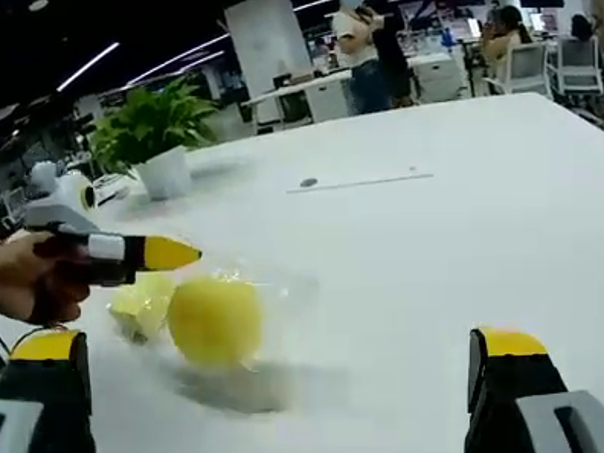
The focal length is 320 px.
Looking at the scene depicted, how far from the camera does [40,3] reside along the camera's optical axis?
189.4 cm

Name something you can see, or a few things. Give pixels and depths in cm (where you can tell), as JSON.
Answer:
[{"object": "potted plant", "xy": [154, 131], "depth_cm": 76.1}, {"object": "white table", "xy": [475, 215], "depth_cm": 39.3}, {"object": "clear plastic bag", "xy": [273, 292]}, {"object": "round yellow silicone block", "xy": [215, 319], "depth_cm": 24.4}]

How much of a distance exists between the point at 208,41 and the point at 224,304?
5.893 m

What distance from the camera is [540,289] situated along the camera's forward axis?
0.252 meters

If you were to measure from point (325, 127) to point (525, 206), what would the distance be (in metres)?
0.806

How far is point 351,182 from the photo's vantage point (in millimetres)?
602

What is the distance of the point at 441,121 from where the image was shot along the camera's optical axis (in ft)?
2.598

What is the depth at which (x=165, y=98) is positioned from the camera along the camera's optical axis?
0.761 meters

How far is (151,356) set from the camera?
32.4 centimetres

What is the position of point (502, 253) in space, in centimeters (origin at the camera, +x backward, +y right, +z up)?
(-31.5, 22.9, -3.6)

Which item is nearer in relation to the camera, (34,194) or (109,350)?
(34,194)

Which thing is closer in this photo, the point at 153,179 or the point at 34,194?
the point at 34,194

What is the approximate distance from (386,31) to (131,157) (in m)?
2.336

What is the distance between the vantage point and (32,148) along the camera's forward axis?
4.147 metres

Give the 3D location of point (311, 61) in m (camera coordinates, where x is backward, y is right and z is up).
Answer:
(-5.048, 0.208, 2.837)

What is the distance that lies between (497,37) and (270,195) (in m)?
2.399

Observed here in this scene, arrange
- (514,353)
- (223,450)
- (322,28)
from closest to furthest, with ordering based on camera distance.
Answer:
(514,353), (223,450), (322,28)

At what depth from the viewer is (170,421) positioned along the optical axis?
240 millimetres
